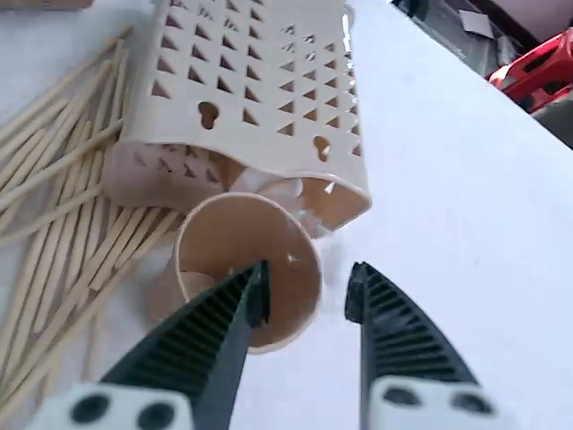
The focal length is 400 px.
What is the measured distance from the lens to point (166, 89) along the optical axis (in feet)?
0.60

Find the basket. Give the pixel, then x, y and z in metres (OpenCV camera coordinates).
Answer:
(260,98), at (-0.018, -0.060, 0.207)

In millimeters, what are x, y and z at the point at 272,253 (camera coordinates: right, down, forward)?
(-11, 18, 193)

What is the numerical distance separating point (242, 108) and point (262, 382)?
0.16 metres

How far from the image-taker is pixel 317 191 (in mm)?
221

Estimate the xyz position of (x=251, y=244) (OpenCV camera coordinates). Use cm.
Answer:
(-2.1, 1.4, 19.4)

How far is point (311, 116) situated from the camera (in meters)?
0.22

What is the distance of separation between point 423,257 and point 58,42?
301mm

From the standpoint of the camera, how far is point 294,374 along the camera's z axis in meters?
0.26

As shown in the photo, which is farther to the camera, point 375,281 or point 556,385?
point 556,385

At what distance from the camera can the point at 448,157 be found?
14.83 inches

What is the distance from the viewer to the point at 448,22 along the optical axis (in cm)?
173.1

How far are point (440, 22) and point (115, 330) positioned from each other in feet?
6.11

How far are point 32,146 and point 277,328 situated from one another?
17.5 cm

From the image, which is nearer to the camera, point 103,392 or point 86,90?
point 103,392

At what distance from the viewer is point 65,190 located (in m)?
0.23

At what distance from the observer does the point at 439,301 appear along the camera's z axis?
32.2 cm

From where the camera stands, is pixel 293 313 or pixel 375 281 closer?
pixel 375 281
